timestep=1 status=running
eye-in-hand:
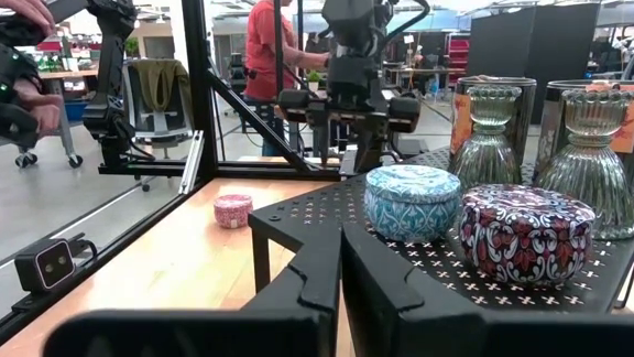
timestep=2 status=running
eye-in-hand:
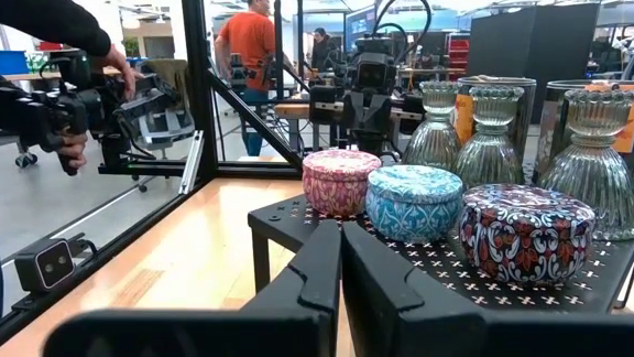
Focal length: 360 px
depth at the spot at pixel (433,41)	3.4m
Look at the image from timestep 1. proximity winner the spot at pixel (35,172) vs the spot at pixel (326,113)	the spot at pixel (326,113)
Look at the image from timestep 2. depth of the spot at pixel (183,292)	0.4m
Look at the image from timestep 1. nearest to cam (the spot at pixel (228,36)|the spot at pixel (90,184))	the spot at pixel (90,184)
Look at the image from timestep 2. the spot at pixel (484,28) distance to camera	2.5m
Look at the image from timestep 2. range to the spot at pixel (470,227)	0.2m
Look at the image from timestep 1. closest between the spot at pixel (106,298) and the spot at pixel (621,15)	the spot at pixel (106,298)
